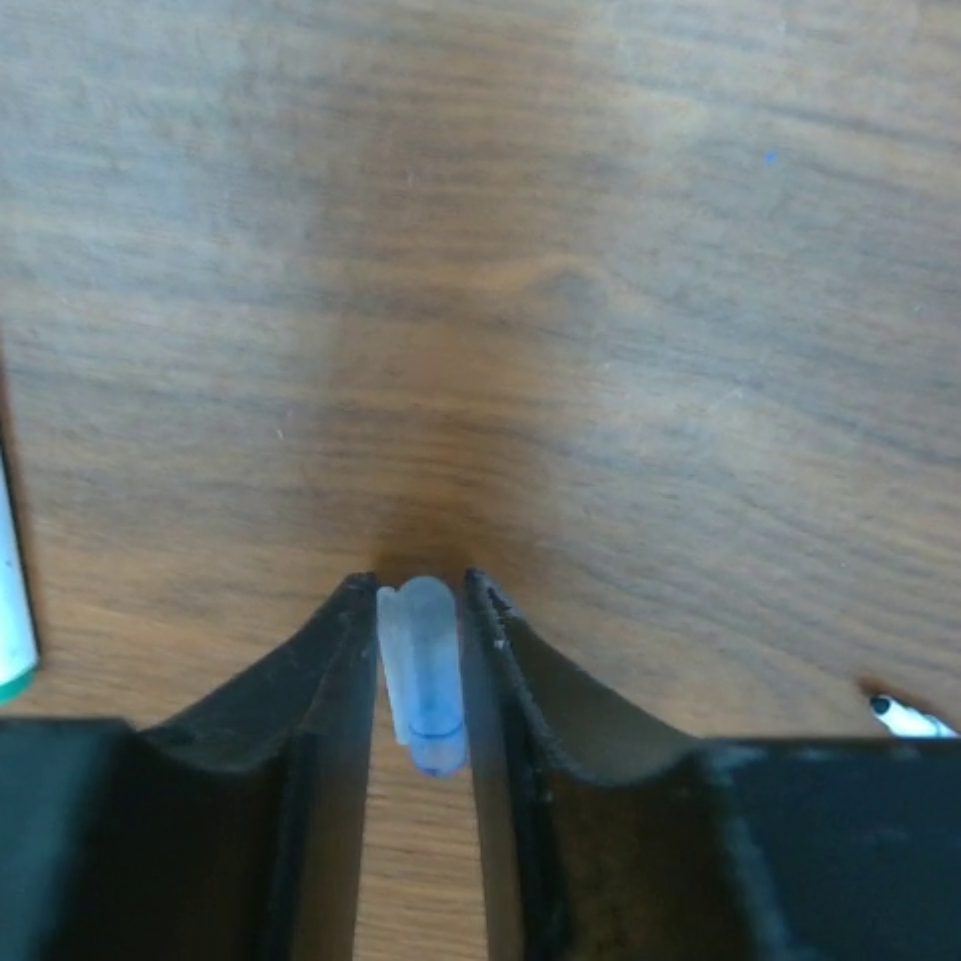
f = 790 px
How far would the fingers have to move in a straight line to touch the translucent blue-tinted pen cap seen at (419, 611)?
0.5 centimeters
